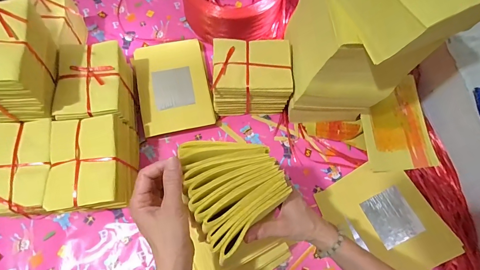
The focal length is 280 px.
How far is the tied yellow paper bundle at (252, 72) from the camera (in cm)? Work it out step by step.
Edges: (212, 79), (293, 79)
True size ≈ 18.7 cm
Apparent size = 293 - 212 = 81 px
Distance from the camera = focal length · true size / apparent size = 280 · 18.7 / 81 = 64.6 cm
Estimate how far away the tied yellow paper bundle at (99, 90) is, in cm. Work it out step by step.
Edges: (61, 46), (134, 128)
True size ≈ 24.3 cm
Apparent size = √((134 - 61)² + (128 - 46)²) = 110 px
Distance from the camera = focal length · true size / apparent size = 280 · 24.3 / 110 = 61.9 cm
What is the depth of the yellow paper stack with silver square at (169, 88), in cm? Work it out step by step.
Edges: (164, 43), (181, 130)
True size ≈ 21.9 cm
Apparent size = √((181 - 164)² + (130 - 43)²) = 89 px
Distance from the camera = focal length · true size / apparent size = 280 · 21.9 / 89 = 68.9 cm
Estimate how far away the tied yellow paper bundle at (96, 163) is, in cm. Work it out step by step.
Edges: (92, 117), (92, 209)
True size ≈ 18.7 cm
Apparent size = 209 - 117 = 92 px
Distance from the camera = focal length · true size / apparent size = 280 · 18.7 / 92 = 56.9 cm
